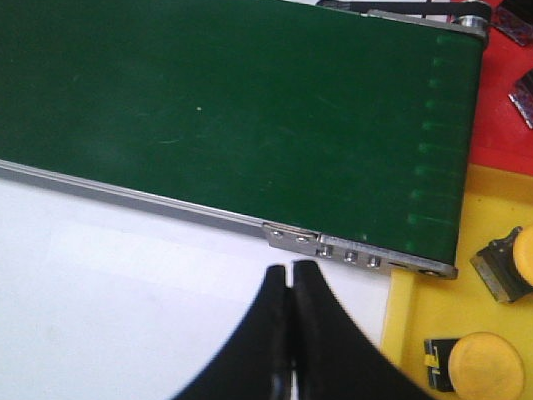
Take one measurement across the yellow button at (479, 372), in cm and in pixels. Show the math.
Actual size ≈ 3.6 cm
Edges: (449, 372), (523, 372)
Apparent size = 523 − 449 = 74 px
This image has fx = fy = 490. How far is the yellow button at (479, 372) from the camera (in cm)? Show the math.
Distance = focal length × actual size / apparent size = 490 × 3.6 / 74 = 23.8 cm
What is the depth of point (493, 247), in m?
0.311
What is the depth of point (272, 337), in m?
0.081
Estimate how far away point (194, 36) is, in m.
0.326
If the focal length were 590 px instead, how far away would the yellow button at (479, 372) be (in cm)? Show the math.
Distance = focal length × actual size / apparent size = 590 × 3.6 / 74 = 28.7 cm
